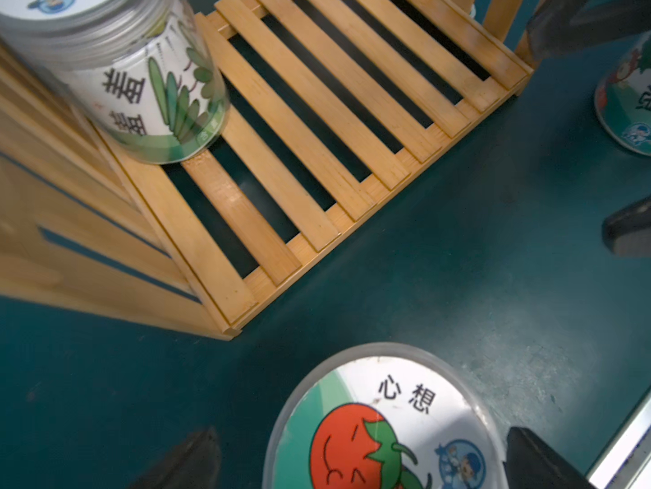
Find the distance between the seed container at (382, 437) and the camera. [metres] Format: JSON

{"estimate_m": 0.088}

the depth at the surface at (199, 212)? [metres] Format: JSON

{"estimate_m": 0.223}

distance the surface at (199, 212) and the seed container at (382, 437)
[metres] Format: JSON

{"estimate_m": 0.185}

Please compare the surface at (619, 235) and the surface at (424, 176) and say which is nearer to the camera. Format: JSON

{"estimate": "surface at (619, 235)"}

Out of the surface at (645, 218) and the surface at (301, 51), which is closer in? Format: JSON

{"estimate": "surface at (645, 218)"}

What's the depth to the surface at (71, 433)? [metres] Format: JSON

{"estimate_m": 0.188}

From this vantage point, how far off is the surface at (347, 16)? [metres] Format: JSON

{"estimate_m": 0.252}

